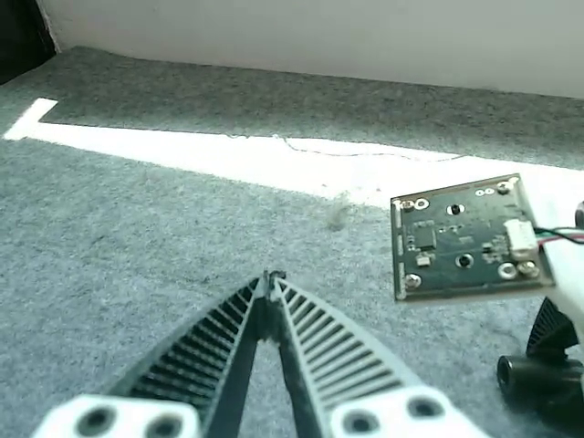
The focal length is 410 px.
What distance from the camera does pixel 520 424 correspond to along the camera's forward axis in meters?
0.188

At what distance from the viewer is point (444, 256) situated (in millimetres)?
118

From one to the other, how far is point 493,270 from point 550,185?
0.244m

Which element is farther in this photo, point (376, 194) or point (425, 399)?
point (376, 194)

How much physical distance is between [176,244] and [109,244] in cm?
4.6

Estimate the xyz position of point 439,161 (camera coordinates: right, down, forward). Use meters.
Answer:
(0.119, -0.046, 0.333)

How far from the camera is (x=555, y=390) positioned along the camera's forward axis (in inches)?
7.43

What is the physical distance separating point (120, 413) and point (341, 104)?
0.378 metres

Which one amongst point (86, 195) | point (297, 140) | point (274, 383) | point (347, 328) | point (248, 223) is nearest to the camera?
point (347, 328)

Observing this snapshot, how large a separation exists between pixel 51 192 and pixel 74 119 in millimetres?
114

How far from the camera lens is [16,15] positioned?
49.3 centimetres

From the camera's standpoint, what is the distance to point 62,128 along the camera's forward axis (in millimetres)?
398

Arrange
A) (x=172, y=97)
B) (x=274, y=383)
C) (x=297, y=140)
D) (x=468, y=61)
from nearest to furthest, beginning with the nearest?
(x=274, y=383) < (x=297, y=140) < (x=468, y=61) < (x=172, y=97)

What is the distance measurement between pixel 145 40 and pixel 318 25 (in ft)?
0.723

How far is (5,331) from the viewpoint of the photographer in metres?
0.237

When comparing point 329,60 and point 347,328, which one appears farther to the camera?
point 329,60

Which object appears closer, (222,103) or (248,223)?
(248,223)

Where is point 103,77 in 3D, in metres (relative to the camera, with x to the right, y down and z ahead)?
(-0.217, -0.163, 0.475)

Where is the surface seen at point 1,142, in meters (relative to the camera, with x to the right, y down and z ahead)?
(-0.273, -0.071, 0.386)

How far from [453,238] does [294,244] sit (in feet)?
0.530

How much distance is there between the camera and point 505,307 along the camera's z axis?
0.762 ft

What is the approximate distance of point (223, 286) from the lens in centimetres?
25.3

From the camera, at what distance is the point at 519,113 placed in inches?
14.96
